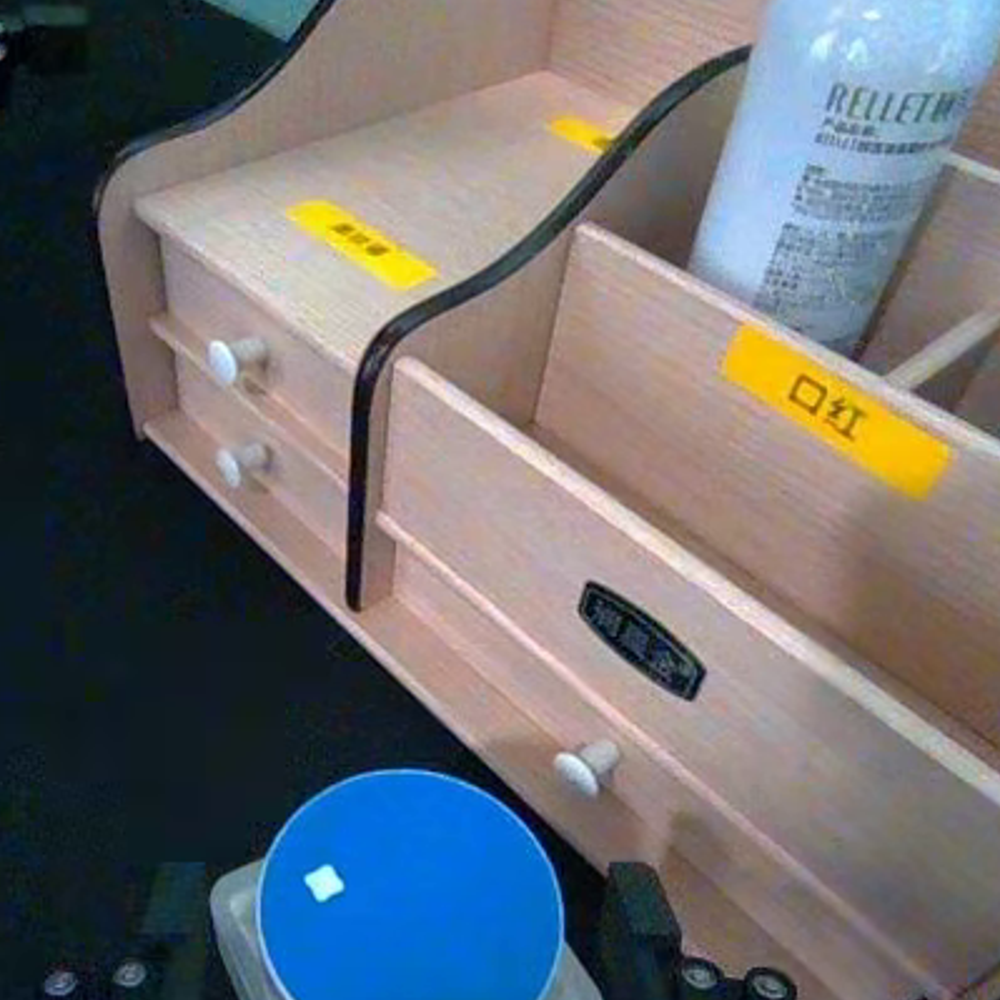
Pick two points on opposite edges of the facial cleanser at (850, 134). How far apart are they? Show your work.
True size ≈ 4.4 cm
Endpoints: (741, 86), (938, 174)
Size in the image = √((938 − 741)² + (174 − 86)²) = 216 px
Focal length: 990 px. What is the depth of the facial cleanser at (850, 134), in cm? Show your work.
Depth = focal length × true size ÷ size in the image = 990 × 4.4 ÷ 216 = 20.2 cm
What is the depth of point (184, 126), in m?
0.278
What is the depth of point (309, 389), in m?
0.256
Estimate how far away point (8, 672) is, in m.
0.270
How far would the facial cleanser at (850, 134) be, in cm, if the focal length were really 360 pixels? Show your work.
Depth = focal length × true size ÷ size in the image = 360 × 4.4 ÷ 216 = 7.3 cm
